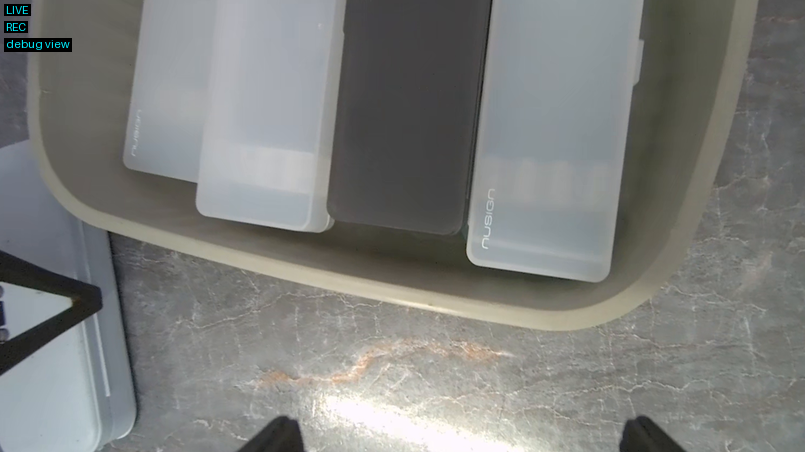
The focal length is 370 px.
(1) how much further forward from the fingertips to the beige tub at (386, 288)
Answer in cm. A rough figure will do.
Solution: Roughly 8 cm
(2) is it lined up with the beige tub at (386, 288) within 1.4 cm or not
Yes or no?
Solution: No
